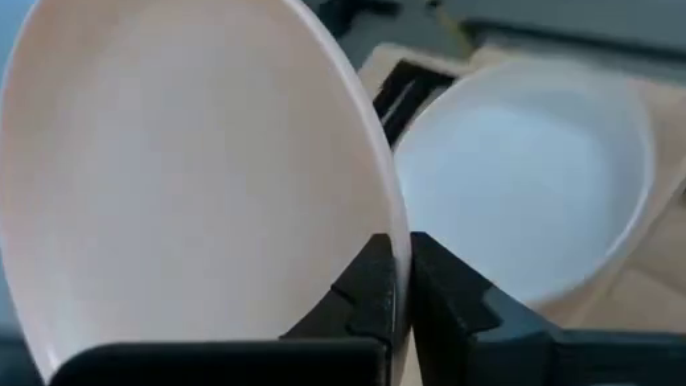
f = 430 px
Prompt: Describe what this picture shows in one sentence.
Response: A black gripper holds the rim of a pale, round dish, with another white round dish resting on a light brown surface behind it.

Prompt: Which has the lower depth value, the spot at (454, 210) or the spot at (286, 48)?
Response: The spot at (286, 48)

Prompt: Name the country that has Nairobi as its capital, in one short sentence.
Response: Nairobi is the capital of Kenya.

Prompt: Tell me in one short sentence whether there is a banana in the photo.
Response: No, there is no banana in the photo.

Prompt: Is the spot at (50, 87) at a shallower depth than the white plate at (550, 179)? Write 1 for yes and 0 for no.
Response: 1

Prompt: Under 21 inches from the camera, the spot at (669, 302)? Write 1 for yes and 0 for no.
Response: 1

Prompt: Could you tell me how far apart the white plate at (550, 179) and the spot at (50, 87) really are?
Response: 10.3 inches

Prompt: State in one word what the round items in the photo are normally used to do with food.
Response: Serving

